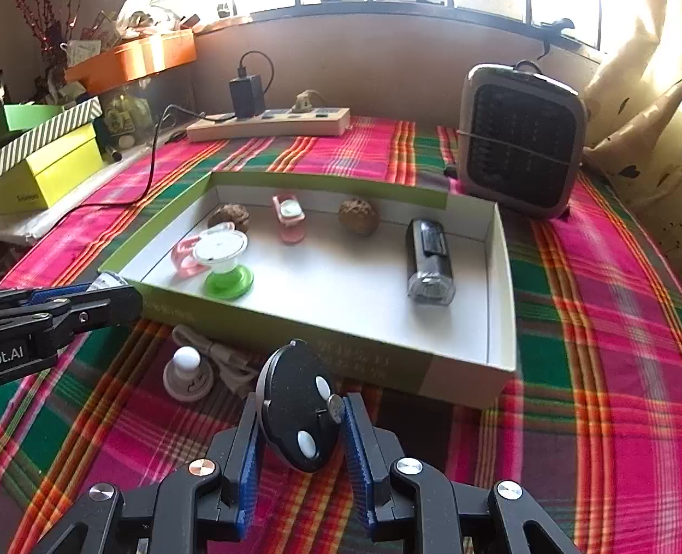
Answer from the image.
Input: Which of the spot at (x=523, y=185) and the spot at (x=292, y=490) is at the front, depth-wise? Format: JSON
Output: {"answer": "spot at (x=292, y=490)"}
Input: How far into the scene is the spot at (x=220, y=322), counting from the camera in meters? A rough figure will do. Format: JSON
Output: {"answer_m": 0.16}
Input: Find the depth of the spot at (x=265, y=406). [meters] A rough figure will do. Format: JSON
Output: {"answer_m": 0.09}
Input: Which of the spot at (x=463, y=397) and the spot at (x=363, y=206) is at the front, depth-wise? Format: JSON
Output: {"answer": "spot at (x=463, y=397)"}
